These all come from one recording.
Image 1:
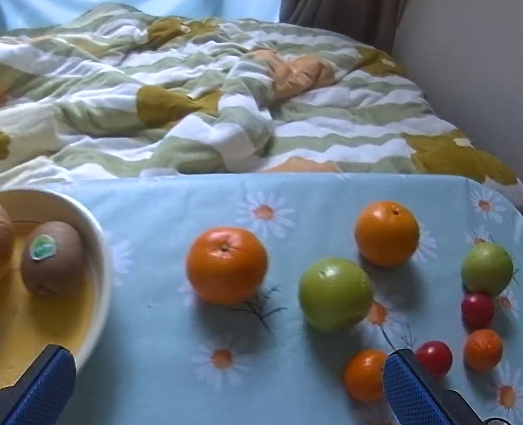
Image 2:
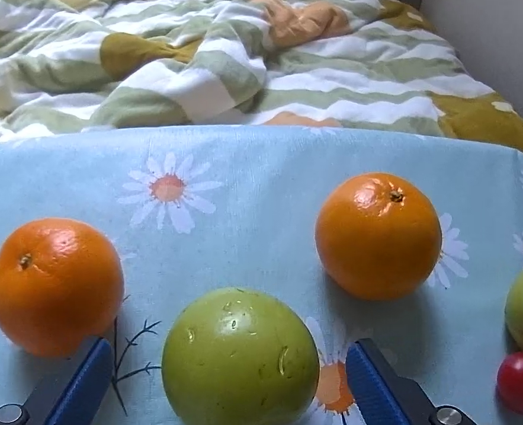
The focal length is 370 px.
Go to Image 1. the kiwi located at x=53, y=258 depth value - 22 centimetres
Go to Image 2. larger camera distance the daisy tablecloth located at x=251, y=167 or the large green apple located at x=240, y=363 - the daisy tablecloth
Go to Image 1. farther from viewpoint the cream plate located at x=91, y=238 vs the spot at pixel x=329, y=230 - the spot at pixel x=329, y=230
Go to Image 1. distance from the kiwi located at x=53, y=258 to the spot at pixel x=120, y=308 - 6 centimetres
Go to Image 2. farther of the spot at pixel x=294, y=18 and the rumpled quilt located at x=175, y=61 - the spot at pixel x=294, y=18
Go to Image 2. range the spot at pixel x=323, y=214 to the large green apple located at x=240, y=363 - 8 centimetres
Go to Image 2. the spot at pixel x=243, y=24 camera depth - 59 centimetres
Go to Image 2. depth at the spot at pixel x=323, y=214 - 16 centimetres
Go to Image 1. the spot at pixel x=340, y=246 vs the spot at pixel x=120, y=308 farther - the spot at pixel x=340, y=246
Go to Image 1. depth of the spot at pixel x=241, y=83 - 74 centimetres
